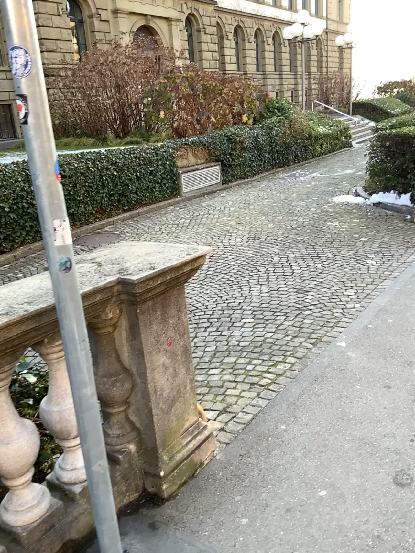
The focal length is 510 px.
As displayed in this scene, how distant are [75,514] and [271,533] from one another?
780 millimetres

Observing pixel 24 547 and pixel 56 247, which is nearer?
pixel 56 247

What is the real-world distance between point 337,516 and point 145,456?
86 centimetres

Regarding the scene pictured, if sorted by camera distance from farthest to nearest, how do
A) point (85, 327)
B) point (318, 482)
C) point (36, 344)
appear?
point (318, 482)
point (85, 327)
point (36, 344)

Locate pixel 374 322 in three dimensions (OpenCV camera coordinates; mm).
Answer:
(1349, 374, 4170)

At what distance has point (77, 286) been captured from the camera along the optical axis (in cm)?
178

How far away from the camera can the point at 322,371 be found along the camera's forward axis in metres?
3.42

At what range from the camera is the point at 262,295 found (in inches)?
195

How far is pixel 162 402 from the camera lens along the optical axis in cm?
231

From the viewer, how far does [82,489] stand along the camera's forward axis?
2.00 m

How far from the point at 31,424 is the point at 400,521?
5.00ft

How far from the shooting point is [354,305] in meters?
4.55

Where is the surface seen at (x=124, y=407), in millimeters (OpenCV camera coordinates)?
(-352, 553, 2165)

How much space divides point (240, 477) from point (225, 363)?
1.31 m

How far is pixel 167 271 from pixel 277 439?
1.18 m

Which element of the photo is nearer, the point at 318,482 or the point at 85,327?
the point at 85,327

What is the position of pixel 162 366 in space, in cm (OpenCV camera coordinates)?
(-20, 40, 227)

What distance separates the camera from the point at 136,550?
78.2 inches

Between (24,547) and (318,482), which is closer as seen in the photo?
(24,547)

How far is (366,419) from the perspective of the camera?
282 centimetres

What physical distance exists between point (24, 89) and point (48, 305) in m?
0.66

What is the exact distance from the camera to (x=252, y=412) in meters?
2.98

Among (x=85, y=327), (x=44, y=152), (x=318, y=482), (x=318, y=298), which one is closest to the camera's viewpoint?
(x=44, y=152)
